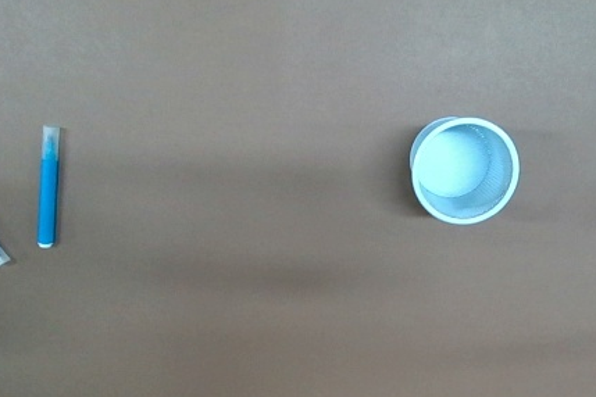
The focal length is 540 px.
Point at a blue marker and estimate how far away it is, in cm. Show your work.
Location: (46, 235)
Edges: (45, 247), (51, 127)
Size in pixels = sqrt((51 - 45)^2 + (247 - 127)^2) = 120 px
Real size ≈ 12.9 cm
Depth = focal length * real size / size in pixels = 540 * 12.9 / 120 = 58.0 cm
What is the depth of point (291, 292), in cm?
59.7
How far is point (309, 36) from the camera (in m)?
0.51
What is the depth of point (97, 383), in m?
0.65
